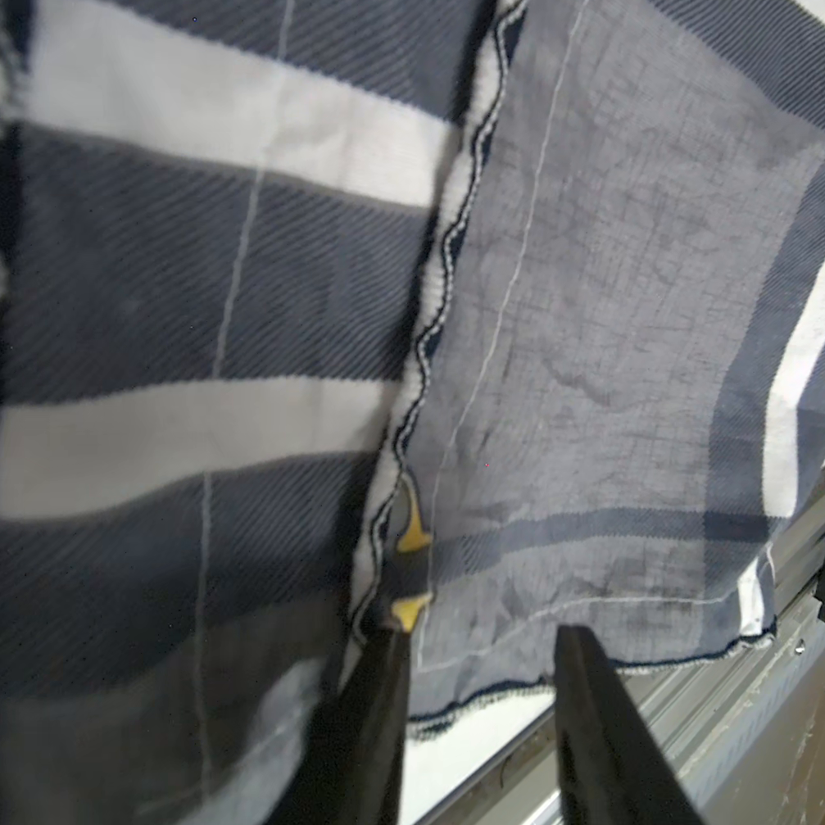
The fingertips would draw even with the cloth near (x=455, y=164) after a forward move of 1.1 inches.
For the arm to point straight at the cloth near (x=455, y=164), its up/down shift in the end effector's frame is 2.8 inches up.
